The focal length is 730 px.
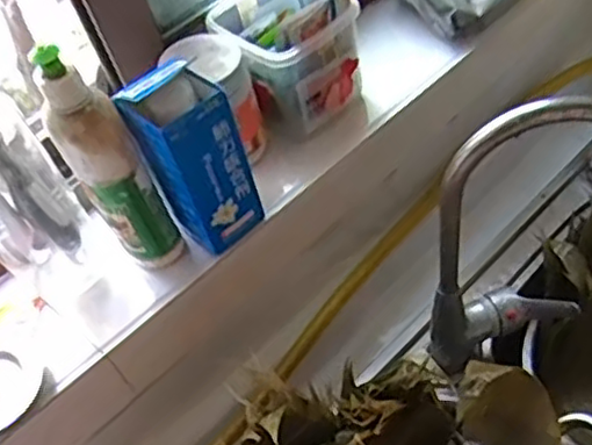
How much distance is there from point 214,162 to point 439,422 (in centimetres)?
27.3

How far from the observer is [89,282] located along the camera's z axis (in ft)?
2.022

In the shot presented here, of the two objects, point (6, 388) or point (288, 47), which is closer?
point (6, 388)

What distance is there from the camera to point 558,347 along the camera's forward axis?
2.454 ft

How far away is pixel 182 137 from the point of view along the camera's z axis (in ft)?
1.729

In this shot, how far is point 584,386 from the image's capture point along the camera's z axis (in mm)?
753

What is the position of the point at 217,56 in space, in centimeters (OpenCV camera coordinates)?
(-5.7, -12.6, 63.0)

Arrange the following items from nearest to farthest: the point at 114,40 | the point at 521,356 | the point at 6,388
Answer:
the point at 6,388 < the point at 114,40 < the point at 521,356

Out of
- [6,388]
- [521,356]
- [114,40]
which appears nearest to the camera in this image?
[6,388]

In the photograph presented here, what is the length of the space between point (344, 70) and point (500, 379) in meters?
0.295

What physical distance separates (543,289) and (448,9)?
0.288 m

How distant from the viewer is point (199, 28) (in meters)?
0.667

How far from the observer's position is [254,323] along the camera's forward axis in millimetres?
699

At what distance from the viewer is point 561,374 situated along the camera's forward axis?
75.4 centimetres

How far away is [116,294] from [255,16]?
0.268 meters

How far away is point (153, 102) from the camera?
1.756ft

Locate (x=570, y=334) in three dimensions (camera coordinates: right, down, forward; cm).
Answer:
(29.4, 11.8, 74.2)

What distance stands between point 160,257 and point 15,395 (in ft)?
0.476

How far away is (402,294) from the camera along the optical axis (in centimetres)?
80.0

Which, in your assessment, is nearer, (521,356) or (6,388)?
(6,388)

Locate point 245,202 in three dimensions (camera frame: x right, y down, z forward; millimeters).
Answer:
(-37, -12, 597)

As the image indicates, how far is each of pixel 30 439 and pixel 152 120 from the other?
0.910 ft
